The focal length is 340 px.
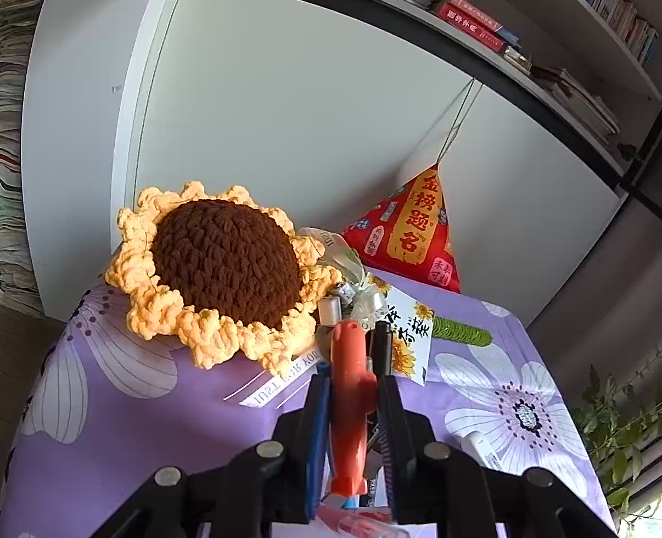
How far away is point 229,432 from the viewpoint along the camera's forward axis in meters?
0.207

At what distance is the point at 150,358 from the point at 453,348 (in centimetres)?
32.7

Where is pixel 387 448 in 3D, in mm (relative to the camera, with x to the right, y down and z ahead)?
(14, 46, 77)

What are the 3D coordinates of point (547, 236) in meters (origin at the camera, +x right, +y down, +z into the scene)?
(0.517, -0.089, 0.690)

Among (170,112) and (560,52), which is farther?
(560,52)

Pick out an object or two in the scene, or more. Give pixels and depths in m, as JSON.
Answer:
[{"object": "orange pen", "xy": [349, 409], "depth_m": 0.111}, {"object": "crocheted sunflower", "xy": [224, 272], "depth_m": 0.235}]

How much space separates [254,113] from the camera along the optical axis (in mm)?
498

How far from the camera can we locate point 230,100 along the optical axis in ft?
1.574

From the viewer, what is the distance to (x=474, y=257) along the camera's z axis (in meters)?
0.712

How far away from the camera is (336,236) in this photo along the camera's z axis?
32.1 cm

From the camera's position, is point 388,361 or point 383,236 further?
point 383,236

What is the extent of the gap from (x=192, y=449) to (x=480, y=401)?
289 millimetres

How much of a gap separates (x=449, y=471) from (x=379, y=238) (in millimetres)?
461

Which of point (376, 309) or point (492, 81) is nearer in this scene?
point (376, 309)

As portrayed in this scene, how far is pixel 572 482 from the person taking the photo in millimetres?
256

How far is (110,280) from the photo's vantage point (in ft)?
0.714

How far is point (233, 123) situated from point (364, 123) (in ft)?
0.707

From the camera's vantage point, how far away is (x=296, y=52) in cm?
44.3
